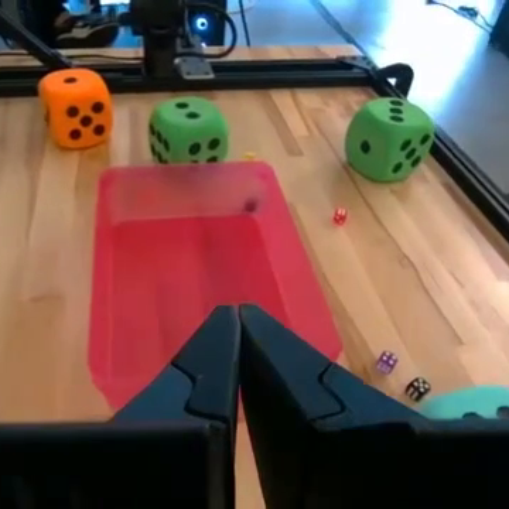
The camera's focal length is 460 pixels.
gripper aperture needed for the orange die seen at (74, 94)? 8.5 cm.
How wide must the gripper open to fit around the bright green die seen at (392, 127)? 10.2 cm.
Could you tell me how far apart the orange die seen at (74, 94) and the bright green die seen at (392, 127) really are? 39.1 cm.
